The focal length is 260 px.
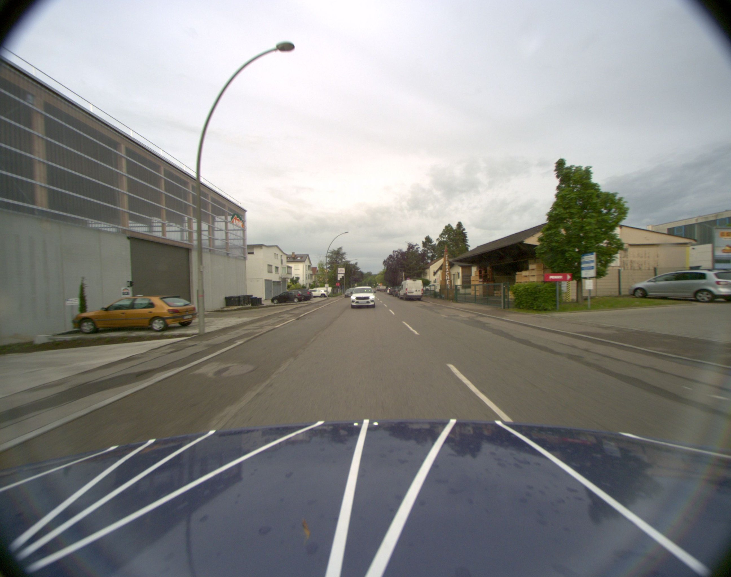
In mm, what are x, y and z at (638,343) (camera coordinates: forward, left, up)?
(7471, -7916, -1509)

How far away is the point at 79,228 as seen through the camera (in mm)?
14310

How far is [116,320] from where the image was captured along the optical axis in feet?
31.7

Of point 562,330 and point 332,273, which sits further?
point 332,273

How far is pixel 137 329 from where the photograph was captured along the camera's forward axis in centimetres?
974

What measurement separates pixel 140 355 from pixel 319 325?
6.28 meters

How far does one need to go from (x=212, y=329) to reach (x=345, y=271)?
4947cm

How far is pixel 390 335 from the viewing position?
905 centimetres

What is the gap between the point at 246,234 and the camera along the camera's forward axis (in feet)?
113

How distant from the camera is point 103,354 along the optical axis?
297 inches

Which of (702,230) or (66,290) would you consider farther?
(702,230)

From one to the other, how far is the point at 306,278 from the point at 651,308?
72.4 meters

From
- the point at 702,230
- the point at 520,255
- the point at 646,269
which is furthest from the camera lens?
the point at 702,230

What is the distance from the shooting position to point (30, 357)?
8.19 m

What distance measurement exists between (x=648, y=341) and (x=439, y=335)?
5.99 m

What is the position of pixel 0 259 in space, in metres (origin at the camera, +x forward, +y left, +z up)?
(11.16, 15.93, 1.39)

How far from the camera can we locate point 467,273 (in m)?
43.5

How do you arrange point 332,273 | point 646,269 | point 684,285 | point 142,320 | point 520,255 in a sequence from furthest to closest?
point 332,273 → point 520,255 → point 646,269 → point 684,285 → point 142,320

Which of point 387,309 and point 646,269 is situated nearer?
point 387,309

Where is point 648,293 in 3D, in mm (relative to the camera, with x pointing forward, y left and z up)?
(14500, -15882, -104)

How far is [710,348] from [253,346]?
12.4 meters

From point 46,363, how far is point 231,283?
25.1 meters

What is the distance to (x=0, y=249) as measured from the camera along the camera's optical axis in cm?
1116
